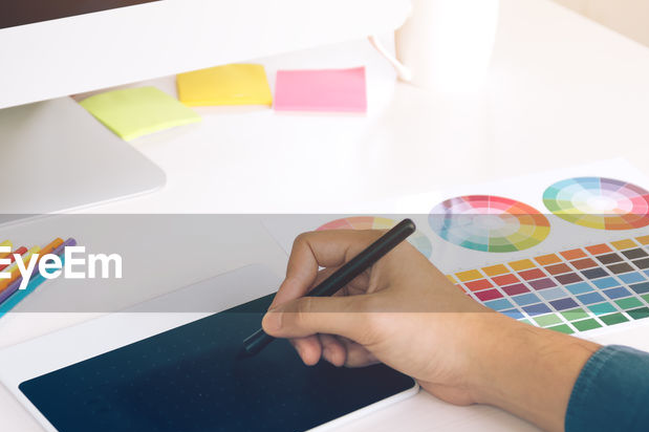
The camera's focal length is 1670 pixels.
width across the stylus pen: 0.4 inches
distance from the stylus pen near (x=340, y=278) to the monitor stand near (x=12, y=165): 11.2 inches
which farther the stylus pen vs the monitor stand: The monitor stand
measured depth of the graphics tablet: 37.7 inches
direct distance the graphics tablet near (x=181, y=392)–the color palette card near (x=554, y=244): 11.5 inches
